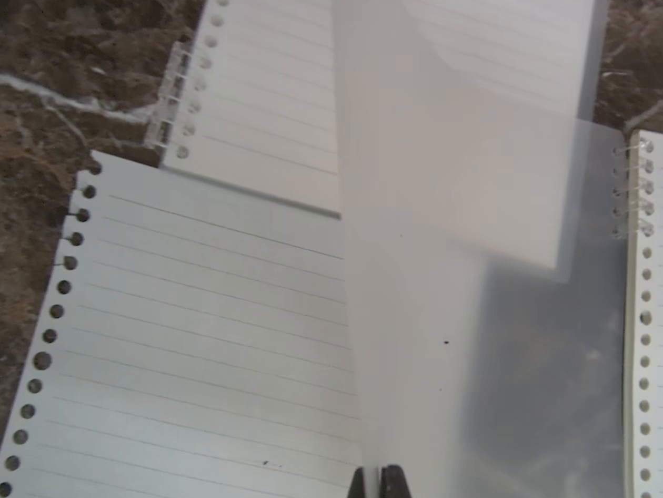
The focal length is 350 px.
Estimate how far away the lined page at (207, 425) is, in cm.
13.9
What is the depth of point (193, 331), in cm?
14.8
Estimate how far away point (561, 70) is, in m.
0.175
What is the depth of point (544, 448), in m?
0.159
